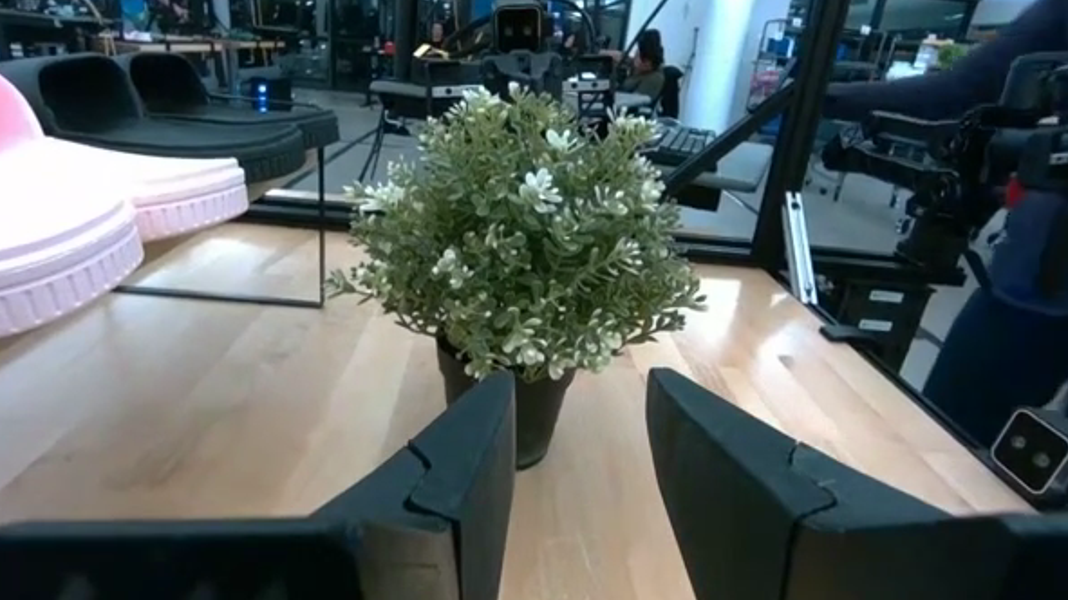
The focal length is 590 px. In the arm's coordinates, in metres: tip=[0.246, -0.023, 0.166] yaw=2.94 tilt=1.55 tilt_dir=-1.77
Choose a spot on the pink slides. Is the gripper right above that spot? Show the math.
Pink slides: at (40, 226)
Spot straight below the gripper: below the image
Offset right in the image ≈ -0.157 m
Offset up in the image ≈ 0.075 m
Image right, in the arm's axes = (cos(yaw), sin(yaw)) = (cos(2.94), sin(2.94)) = (-0.980, 0.200)
Image up, in the arm's axes = (-sin(yaw), cos(yaw)) = (-0.200, -0.980)
Move = offset right × image right + offset up × image up = -0.157 × (-0.980, 0.200) + 0.075 × (-0.200, -0.980) = (0.139, -0.105) m
New position = tip + move = (0.246, -0.023) + (0.139, -0.105) = (0.385, -0.128) m
Length of the move = √(0.139² + (-0.105)²) = 0.174 m
Lined up (within 0.02 m)? 0.174 ≥ 0.02, so no
